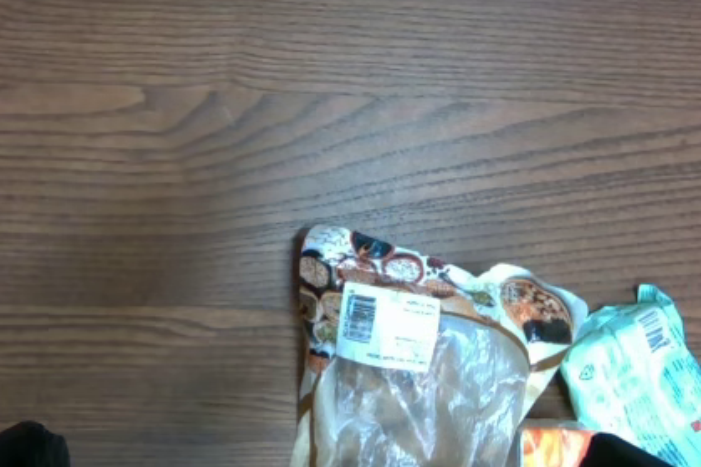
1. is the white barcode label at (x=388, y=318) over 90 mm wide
no
